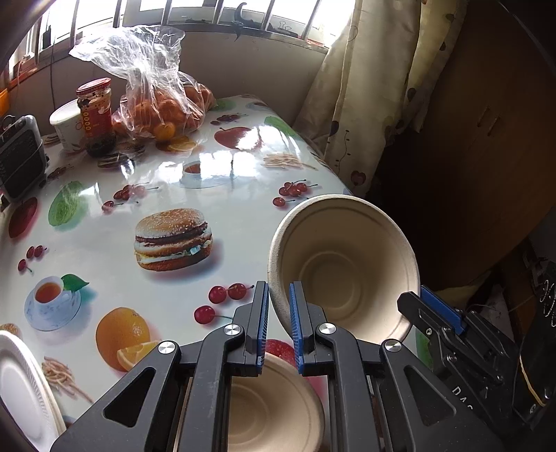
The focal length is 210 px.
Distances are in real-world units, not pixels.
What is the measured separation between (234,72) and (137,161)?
40.7 cm

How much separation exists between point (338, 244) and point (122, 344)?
22.9cm

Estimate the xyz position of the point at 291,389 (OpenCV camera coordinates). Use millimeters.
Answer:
(11, 119, 131)

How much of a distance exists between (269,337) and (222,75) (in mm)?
633

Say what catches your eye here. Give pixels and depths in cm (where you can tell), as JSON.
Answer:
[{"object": "curtain", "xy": [365, 87], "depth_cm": 38.6}, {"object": "white cup", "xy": [66, 125]}, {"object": "red-lidded jar", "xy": [95, 115]}, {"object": "beige paper bowl", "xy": [343, 274], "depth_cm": 19.1}, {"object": "table", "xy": [104, 250], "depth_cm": 18.8}, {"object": "grey appliance", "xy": [21, 160]}]

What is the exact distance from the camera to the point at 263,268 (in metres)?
0.237

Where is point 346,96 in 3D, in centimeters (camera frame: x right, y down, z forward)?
(17.0, -32.9, 41.9)

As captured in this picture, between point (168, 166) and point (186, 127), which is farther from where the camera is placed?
point (186, 127)

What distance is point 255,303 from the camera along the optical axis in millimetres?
99

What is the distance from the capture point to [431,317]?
0.374 feet

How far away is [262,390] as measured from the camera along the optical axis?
0.146 m

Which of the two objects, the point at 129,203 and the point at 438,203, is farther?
the point at 438,203

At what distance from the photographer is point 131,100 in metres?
0.267

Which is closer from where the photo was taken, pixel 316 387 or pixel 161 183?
pixel 316 387

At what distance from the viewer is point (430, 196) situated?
0.721m

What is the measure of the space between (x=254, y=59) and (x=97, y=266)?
0.630m

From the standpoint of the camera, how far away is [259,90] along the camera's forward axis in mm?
558

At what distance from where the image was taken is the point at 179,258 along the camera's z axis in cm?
21.6
